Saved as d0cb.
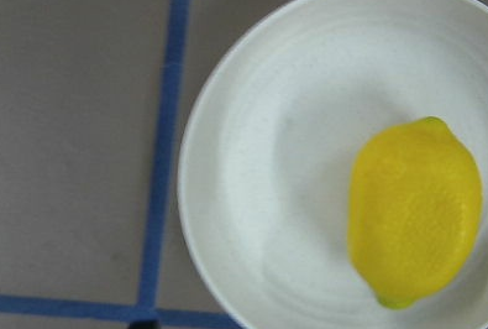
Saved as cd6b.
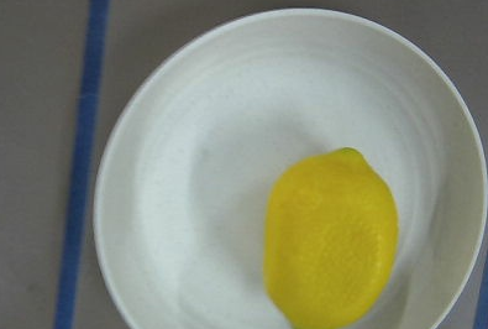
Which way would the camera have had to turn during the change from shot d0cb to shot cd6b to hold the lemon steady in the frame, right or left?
left
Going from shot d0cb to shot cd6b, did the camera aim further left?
no
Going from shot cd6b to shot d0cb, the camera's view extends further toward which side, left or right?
left
